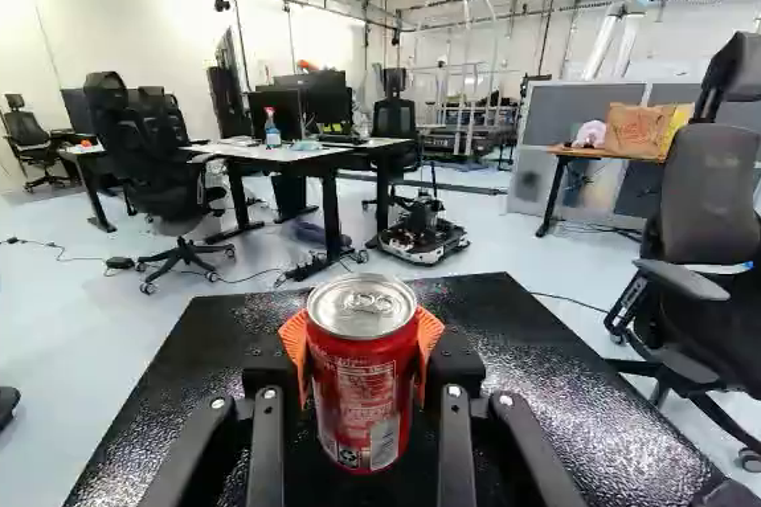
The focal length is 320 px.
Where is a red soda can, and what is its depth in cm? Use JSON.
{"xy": [364, 389], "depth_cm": 14.9}
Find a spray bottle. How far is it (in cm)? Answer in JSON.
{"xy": [273, 130], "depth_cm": 199.2}
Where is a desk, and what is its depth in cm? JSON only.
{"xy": [324, 158], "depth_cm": 184.7}
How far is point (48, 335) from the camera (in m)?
1.62
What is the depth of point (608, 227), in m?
2.94
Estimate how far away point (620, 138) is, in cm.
217.5
